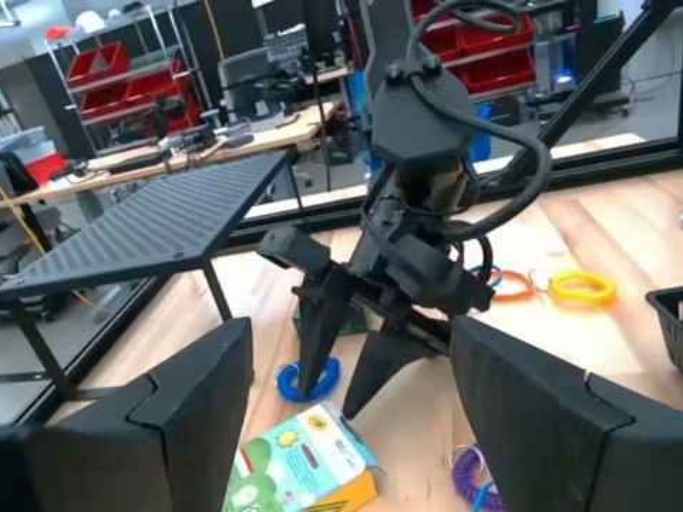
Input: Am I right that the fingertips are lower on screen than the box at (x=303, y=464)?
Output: No.
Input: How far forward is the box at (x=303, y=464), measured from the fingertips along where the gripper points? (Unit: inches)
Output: 5.3 inches.
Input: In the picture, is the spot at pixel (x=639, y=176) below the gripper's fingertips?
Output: No.
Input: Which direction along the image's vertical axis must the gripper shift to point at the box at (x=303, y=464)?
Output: Down.
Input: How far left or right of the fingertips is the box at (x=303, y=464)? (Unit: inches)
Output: Left by 0.6 inches.
